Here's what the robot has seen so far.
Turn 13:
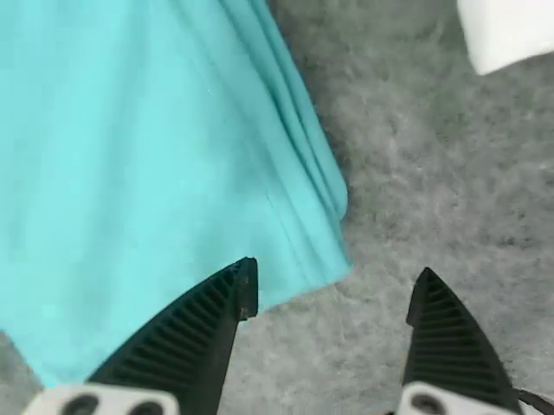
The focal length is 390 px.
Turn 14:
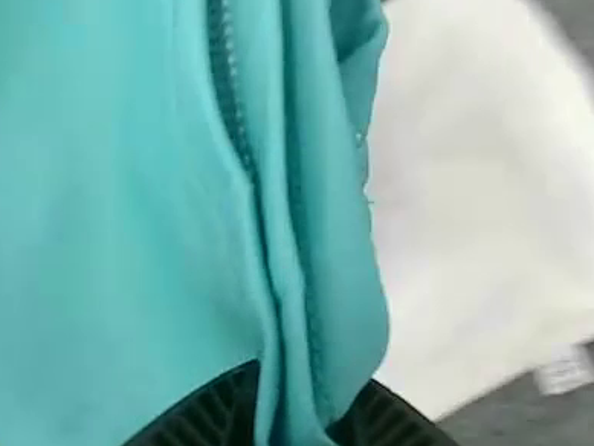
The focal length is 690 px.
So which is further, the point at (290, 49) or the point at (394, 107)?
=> The point at (394, 107), it's more distant.
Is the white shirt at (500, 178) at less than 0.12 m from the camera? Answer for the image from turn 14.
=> nope
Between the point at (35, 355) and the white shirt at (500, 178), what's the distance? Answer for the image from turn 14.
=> roughly 0.163 m
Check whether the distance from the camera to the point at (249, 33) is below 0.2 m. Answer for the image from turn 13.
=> yep
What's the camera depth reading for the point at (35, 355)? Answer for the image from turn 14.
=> Somewhere near 0.201 m.
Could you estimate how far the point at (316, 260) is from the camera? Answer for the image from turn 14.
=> Around 0.112 m.
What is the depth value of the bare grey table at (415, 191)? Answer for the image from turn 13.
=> The camera is 0.168 m from the bare grey table at (415, 191).
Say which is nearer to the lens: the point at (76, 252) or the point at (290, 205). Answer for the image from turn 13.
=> That's the point at (290, 205).
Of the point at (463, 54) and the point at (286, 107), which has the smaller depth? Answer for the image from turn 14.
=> The point at (286, 107) is nearer.
